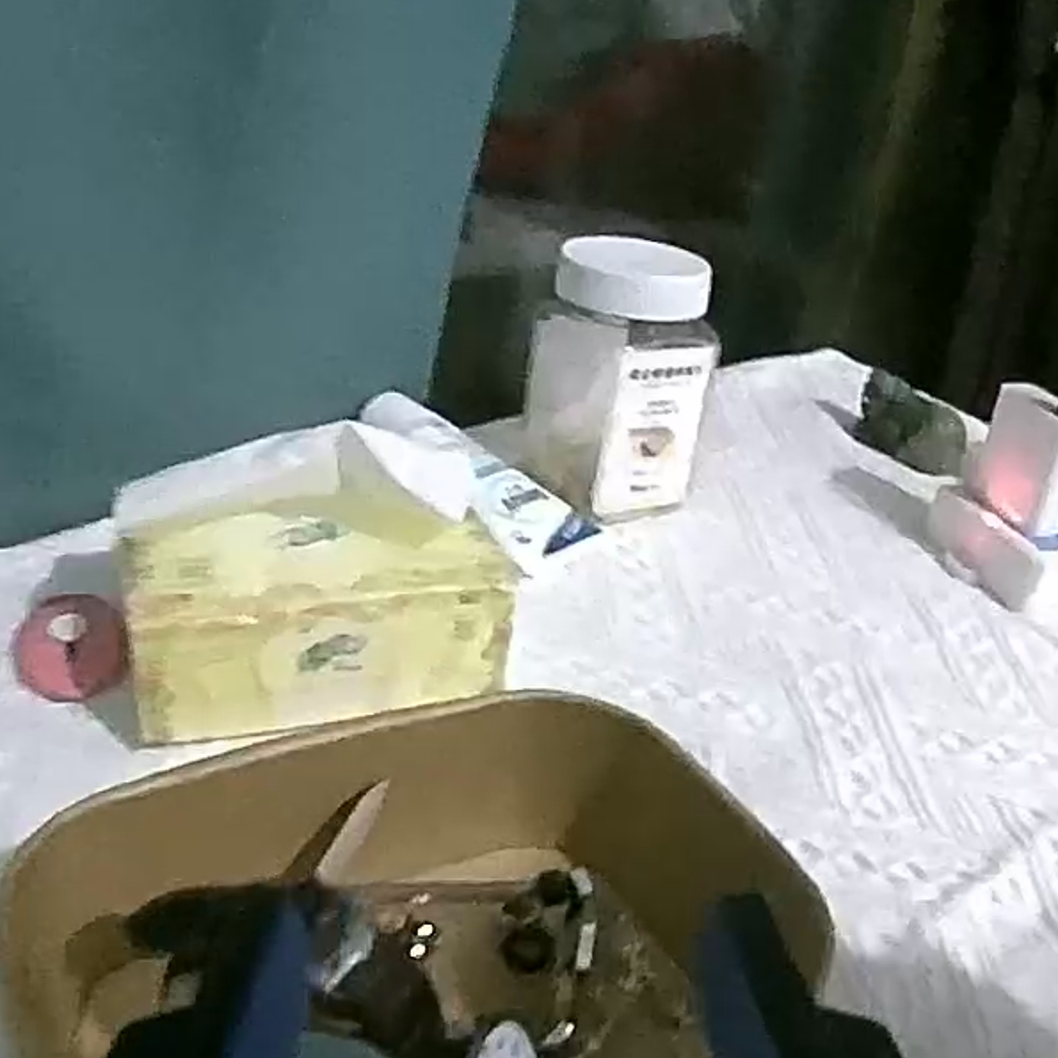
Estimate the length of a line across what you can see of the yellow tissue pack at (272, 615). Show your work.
Real span ≈ 11.7 cm
Opposite edges: (130, 639), (516, 575)
Span in the image = √((516 - 130)² + (639 - 575)²) = 391 px
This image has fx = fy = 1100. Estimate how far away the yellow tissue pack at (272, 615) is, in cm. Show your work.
Depth = focal length × real span / span in the image = 1100 × 11.7 / 391 = 32.9 cm
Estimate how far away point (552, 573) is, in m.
0.44
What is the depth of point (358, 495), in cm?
33.0
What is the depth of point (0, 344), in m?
0.35
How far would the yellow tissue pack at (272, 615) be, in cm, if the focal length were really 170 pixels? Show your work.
Depth = focal length × real span / span in the image = 170 × 11.7 / 391 = 5.1 cm
